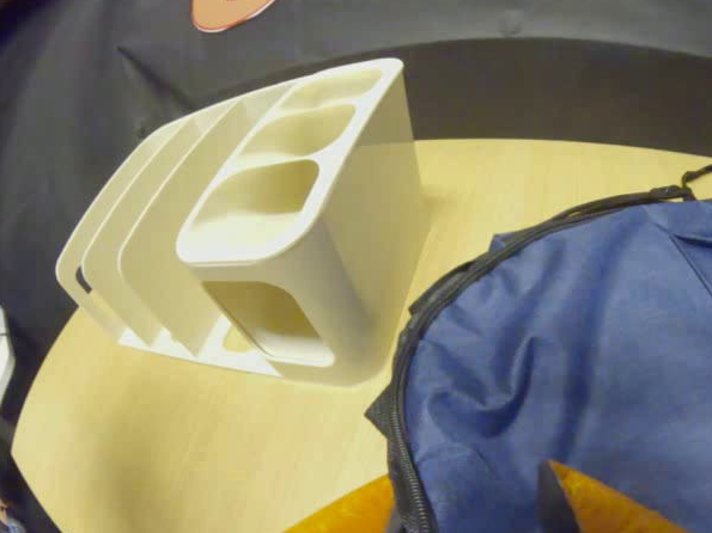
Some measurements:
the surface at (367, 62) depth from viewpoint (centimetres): 34.9
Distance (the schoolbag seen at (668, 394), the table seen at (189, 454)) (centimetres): 37.9
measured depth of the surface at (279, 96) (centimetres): 40.1
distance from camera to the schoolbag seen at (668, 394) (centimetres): 16.1
